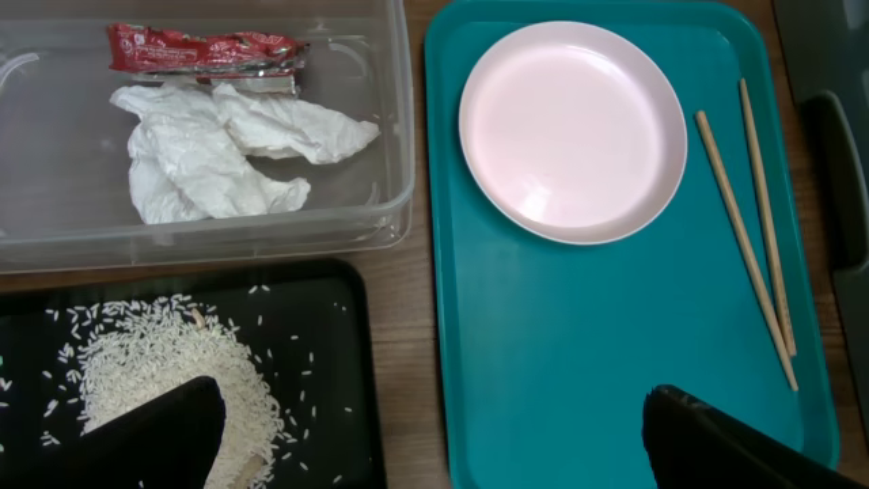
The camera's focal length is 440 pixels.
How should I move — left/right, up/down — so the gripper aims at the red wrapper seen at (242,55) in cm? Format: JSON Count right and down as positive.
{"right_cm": -13.4, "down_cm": -5.7}
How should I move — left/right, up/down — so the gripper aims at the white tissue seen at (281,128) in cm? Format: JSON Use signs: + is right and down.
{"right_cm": -10.4, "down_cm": -1.2}
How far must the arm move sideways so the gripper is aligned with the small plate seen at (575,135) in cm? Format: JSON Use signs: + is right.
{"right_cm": 11.6}
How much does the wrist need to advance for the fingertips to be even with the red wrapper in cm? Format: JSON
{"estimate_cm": 26.1}
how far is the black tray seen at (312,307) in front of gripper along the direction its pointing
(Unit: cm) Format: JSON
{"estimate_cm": 20.0}
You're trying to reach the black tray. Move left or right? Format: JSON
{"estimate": "left"}
